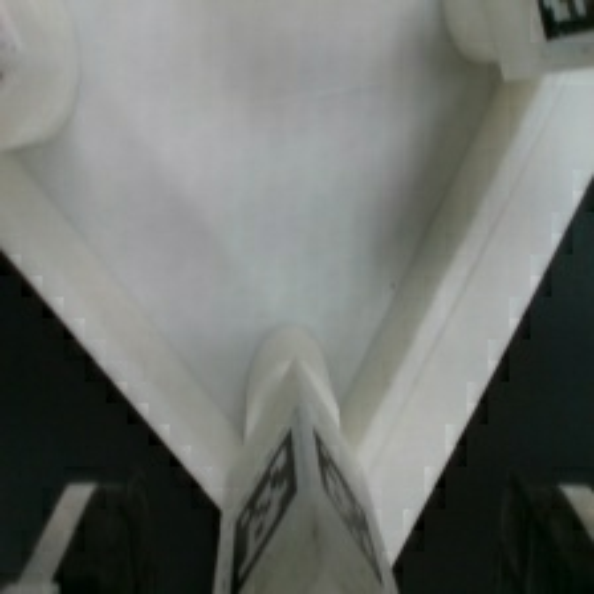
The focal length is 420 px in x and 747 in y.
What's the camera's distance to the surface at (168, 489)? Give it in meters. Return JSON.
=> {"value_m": 0.170}
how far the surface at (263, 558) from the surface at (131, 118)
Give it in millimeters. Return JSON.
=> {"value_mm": 103}
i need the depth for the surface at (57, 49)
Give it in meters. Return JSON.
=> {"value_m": 0.130}
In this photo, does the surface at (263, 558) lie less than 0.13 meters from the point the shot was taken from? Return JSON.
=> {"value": true}
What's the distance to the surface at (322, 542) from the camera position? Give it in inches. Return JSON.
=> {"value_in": 3.0}
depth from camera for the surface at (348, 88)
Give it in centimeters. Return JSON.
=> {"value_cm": 15.4}
